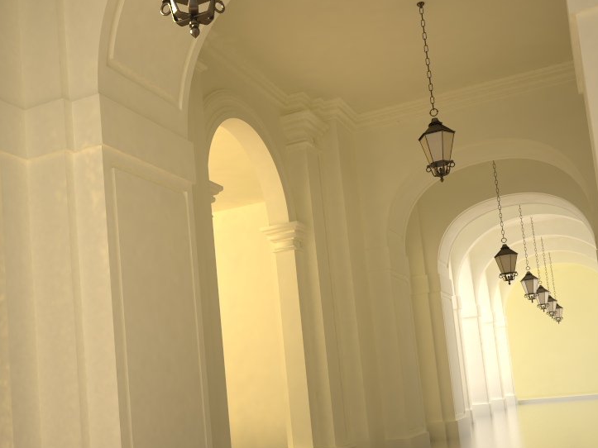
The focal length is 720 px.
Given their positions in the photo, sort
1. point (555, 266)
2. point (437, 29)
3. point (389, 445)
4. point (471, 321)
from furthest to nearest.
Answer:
point (555, 266) > point (471, 321) > point (389, 445) > point (437, 29)

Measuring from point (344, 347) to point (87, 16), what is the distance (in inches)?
313

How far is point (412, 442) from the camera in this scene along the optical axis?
12.9m

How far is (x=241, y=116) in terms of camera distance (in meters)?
11.2

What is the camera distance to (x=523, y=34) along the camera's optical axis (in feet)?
38.5

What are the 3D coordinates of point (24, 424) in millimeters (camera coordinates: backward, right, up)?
(-5467, -2149, -1562)

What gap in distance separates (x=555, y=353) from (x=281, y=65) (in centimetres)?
3000

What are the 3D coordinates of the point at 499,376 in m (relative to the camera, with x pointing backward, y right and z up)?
(-29.08, 8.14, -6.18)

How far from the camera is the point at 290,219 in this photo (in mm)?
12272

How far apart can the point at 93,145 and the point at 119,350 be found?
5.52 feet

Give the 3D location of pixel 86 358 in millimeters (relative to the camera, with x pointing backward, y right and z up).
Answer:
(-5676, -1704, -1074)

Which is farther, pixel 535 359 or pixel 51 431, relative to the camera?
pixel 535 359

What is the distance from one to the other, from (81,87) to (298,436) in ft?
24.0

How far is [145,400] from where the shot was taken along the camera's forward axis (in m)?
5.81

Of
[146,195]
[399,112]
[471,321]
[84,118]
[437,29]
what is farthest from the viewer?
[471,321]

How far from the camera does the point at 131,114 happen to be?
640 cm

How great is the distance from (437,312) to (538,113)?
6126 millimetres

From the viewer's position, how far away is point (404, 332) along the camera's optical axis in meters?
13.9

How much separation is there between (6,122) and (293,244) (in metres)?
6.78

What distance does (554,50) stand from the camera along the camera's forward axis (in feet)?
40.7

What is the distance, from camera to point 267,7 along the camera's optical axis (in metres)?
10.1

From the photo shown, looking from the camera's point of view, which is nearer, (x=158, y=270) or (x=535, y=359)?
(x=158, y=270)
